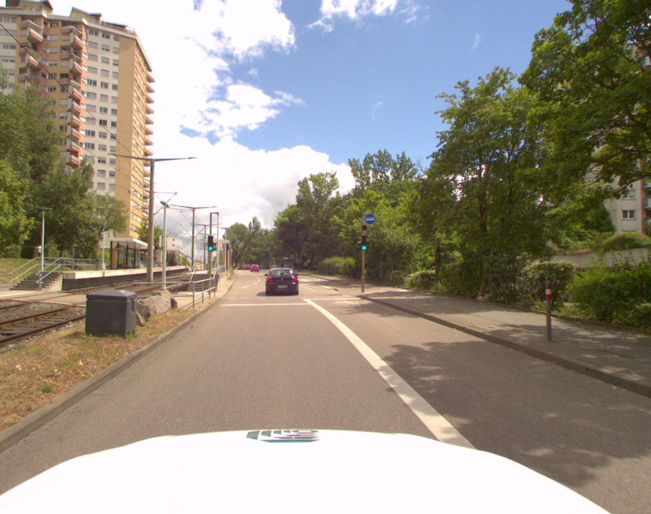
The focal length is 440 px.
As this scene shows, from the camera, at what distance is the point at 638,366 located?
631cm

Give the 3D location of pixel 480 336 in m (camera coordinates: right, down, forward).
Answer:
(3.10, 1.61, 9.40)

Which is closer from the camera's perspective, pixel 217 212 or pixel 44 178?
pixel 217 212

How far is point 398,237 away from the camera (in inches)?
1112

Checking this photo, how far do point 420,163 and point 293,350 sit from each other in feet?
57.1

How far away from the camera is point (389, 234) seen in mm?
27698

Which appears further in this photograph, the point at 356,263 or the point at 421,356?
the point at 356,263

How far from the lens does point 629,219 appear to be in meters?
62.3

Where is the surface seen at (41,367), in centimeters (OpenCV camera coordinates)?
(-386, 148, 553)

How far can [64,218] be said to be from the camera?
1910 inches

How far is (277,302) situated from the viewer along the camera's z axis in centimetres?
1817

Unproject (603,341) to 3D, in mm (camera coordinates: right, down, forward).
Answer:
(4678, 1446, 8109)

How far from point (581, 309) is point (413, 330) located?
4.24m

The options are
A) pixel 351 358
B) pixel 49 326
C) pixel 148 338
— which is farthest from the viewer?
pixel 49 326

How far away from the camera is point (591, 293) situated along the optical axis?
1104 cm

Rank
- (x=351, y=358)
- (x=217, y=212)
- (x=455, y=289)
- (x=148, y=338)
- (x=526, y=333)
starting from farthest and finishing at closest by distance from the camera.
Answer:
(x=217, y=212)
(x=455, y=289)
(x=526, y=333)
(x=148, y=338)
(x=351, y=358)

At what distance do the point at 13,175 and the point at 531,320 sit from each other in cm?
3726

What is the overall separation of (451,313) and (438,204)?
23.1ft

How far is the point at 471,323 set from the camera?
35.2ft

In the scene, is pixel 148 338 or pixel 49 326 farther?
pixel 49 326

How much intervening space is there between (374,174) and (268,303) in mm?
61855

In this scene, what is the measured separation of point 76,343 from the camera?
22.6 feet

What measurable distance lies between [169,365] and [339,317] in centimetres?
700
